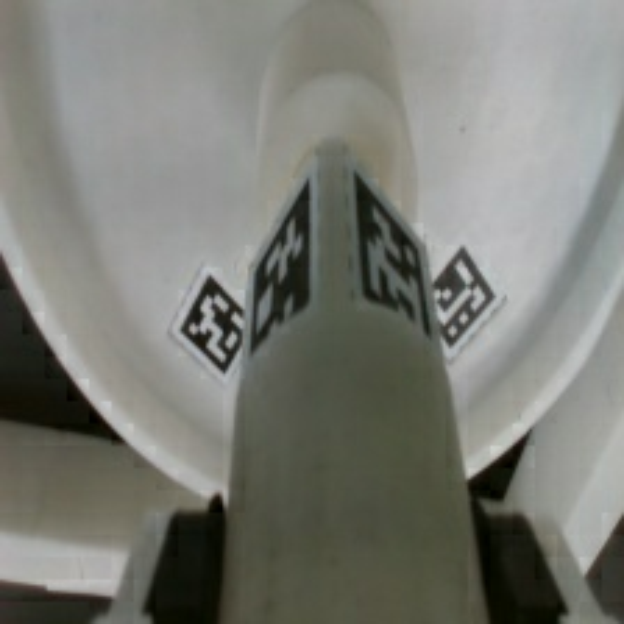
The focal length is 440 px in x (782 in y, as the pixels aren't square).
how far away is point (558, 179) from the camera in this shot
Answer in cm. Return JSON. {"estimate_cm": 14.2}
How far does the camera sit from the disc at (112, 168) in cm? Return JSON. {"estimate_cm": 13.7}
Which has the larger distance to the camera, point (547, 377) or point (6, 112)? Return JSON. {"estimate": "point (547, 377)"}
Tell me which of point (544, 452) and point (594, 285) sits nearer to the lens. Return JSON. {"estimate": "point (594, 285)"}
